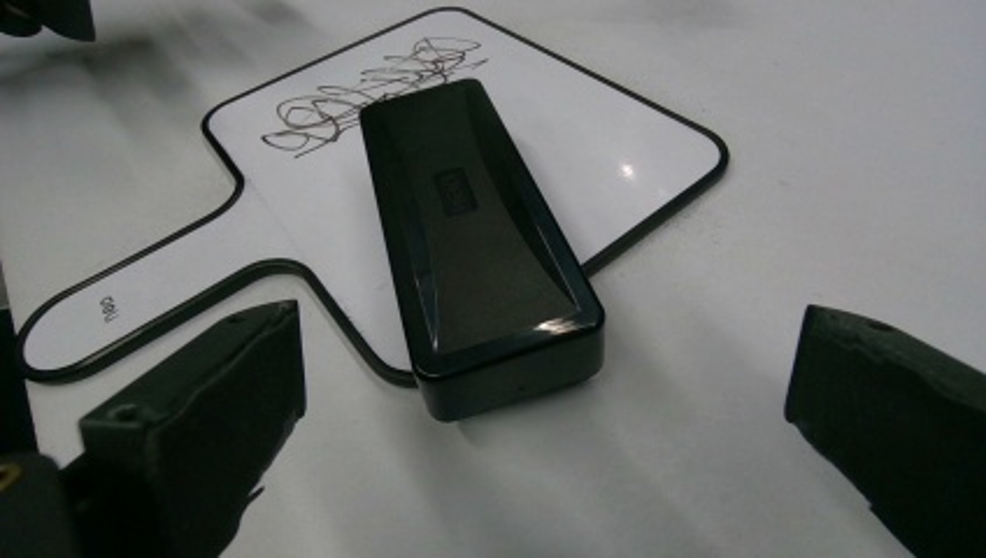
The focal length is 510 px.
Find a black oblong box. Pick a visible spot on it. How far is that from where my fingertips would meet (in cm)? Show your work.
Where the fingertips would meet: at (532, 308), depth ≈ 11.2 cm
Black oblong box: at (501, 308), depth ≈ 12.7 cm
Ahead = object depth − fingertip depth = 12.7 − 11.2 = 1.5 cm
Right of the fingertips ≈ -0.7 cm
Down from the fingertips ≈ 0.1 cm
Straight-line distance = √(ahead² + right² + down²) = √(1.5² + (-0.7)² + 0.1²) = 1.7 cm
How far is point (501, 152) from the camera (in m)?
0.165
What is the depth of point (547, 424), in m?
0.141
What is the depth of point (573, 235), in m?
0.179
